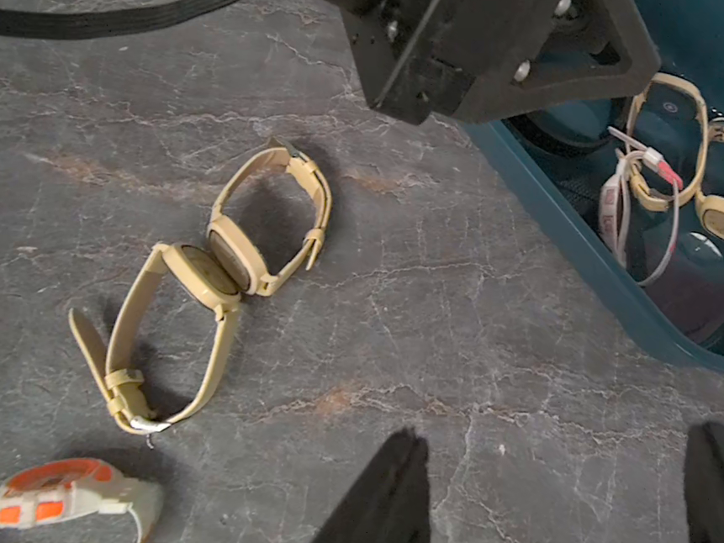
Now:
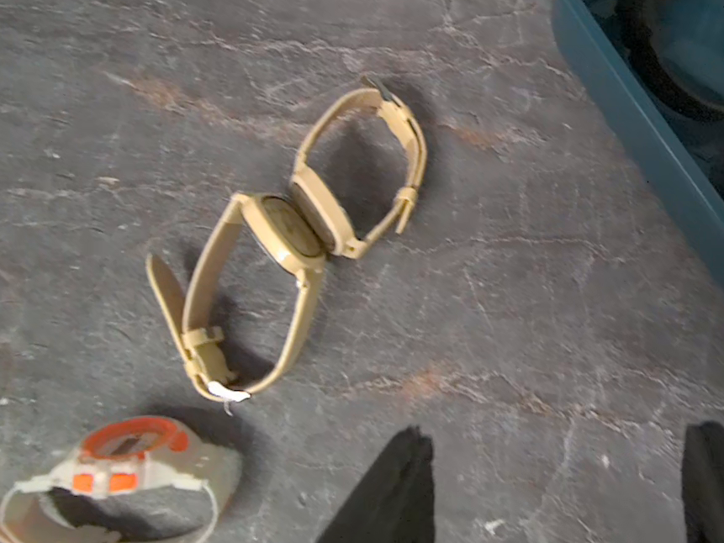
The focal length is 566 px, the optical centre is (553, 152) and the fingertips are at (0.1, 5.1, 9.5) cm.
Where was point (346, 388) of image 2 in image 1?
[263, 414]
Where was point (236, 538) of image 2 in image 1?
out of view
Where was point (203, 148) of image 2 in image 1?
[121, 213]
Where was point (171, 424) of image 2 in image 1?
[93, 462]
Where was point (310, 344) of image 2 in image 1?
[228, 378]
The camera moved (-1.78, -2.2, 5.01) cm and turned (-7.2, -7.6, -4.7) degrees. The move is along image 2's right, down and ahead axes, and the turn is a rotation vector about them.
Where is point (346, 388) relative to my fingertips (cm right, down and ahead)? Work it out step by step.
Same point in image 1: (263, 414)
Lens distortion: small
Without the rotation = (263, 414) rotated by (7.2, 7.6, 4.7) degrees = (347, 301)
Disparity in y = 301 - 388 = -87 px
Pixels from centre = 301 - 152 = 149 px
Depth = (focal length · move down - pixels from centre · move ahead) / disparity = (566 · (-2.2) - 149 · 5.01) / (-87) = (-1245.2 - 746.49) / (-87) = -1991.69 / (-87) = 22.9 cm
Right of the camera ≈ -8.4 cm
Down from the camera ≈ 9.0 cm
Offset = (right, down, depth) - fingertips = (-8.4, 9.0, 22.9) - (0.1, 5.1, 9.5) = (-8.5, 3.9, 13.4) cm
Between the fingers? no
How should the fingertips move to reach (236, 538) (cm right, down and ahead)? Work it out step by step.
Same point in image 1: out of view, so can't triangulate
Depth ≈ 20.2 cm
Right of the camera ≈ -11.3 cm
Down from the camera ≈ 12.9 cm
Offset = (right, down, depth) - fingertips = (-11.3, 12.9, 20.2) - (0.1, 5.1, 9.5) = (-11.4, 7.8, 10.7) cm
Between the fingers? no
